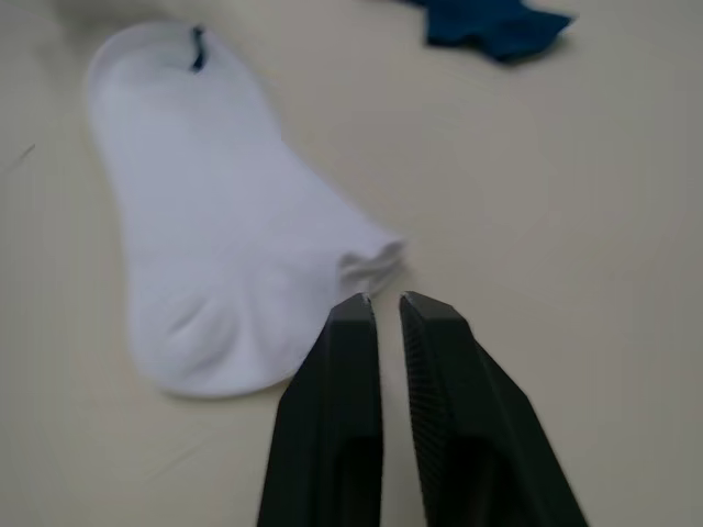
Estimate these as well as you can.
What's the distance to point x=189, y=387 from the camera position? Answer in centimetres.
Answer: I'd say 13.1 cm.
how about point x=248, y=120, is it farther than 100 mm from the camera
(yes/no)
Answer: Yes
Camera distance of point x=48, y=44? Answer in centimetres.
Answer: Around 24.5 cm.
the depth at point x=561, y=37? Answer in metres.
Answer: Approximately 0.272 m.
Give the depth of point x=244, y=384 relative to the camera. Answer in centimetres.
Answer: It's about 13.2 cm away.
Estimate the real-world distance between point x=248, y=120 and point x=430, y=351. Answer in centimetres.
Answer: That's roughly 17.6 cm.
